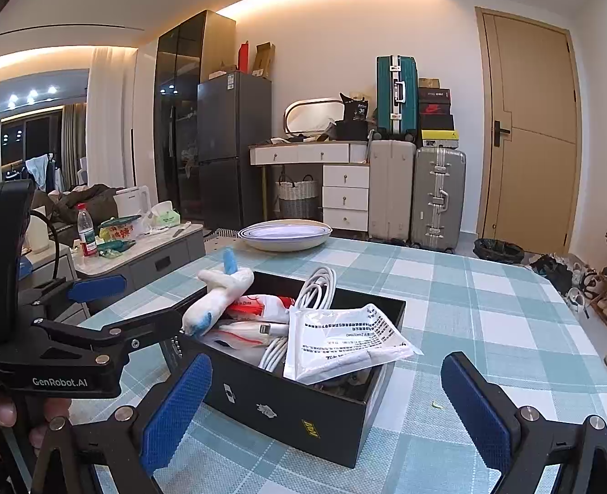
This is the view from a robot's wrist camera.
Measured point to point, the spot at pixel x=235, y=60 and the plastic bag located at x=341, y=340 are 314.0 cm apart.
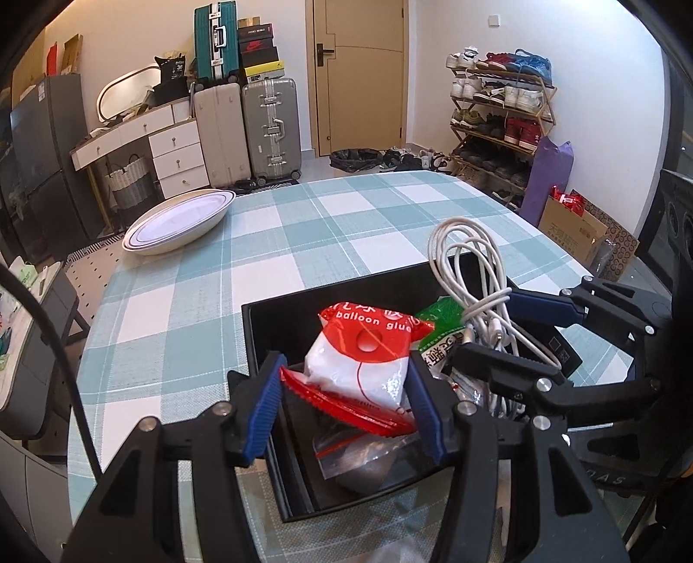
Measured point to point, the white oval dish located at x=179, y=221 and the checked tablecloth located at x=303, y=225 are 21.8 cm apart.
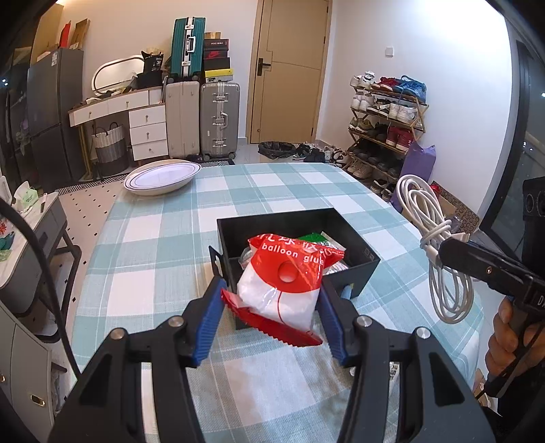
Measured point to point, the black box located at x=354, y=238 and the white oval dish located at x=161, y=177 are 47.4 cm apart.
